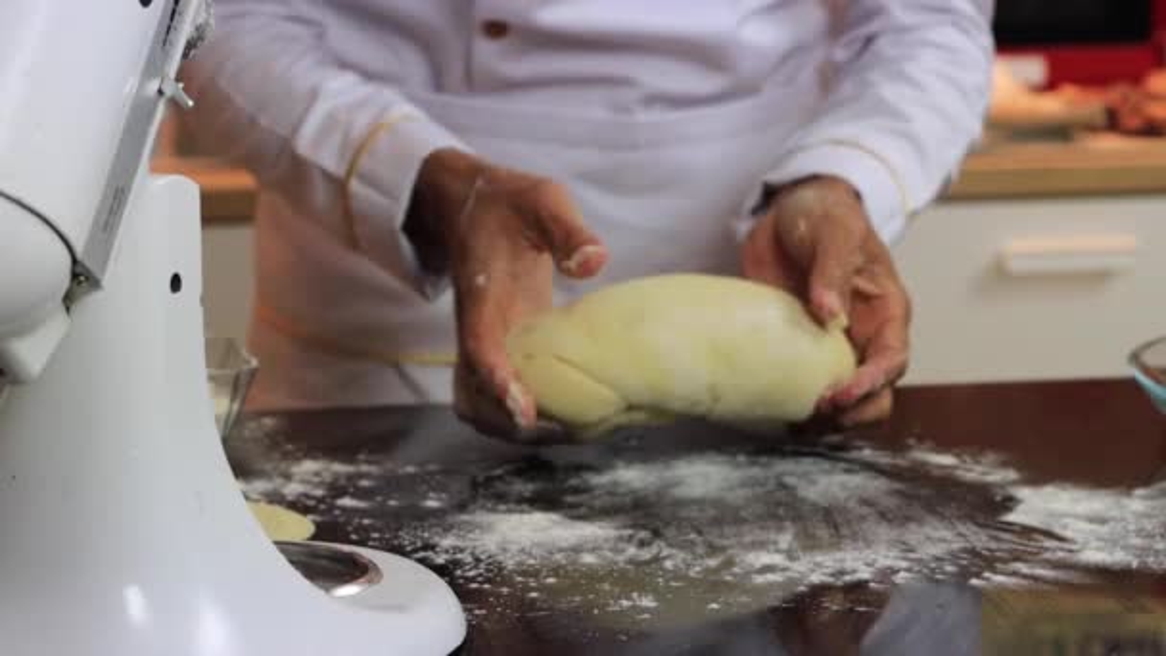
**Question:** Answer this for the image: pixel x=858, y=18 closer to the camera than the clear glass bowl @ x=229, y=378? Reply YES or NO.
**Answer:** NO.

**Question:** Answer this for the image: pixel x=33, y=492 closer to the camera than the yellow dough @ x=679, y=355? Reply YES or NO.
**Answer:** YES.

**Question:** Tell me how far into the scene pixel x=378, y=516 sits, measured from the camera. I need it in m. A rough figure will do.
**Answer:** 1.62 m.

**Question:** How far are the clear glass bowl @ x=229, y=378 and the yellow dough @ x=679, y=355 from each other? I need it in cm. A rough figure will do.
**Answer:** 29 cm.

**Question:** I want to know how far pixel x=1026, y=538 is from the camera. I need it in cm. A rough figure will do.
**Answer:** 155 cm.

